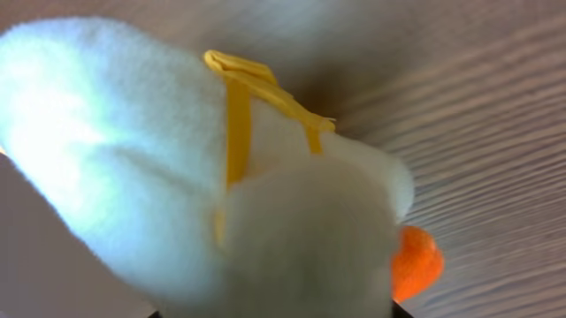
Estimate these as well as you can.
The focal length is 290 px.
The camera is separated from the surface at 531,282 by 20.4cm.
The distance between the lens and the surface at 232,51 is 17.5cm.
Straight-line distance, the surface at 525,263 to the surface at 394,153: 12.6cm.
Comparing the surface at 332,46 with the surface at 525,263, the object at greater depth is the surface at 525,263.
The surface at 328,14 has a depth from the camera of 16.2cm.
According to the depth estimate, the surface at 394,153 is 18.4cm from the camera.
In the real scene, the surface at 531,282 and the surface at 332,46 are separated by 21.8cm, point to point.
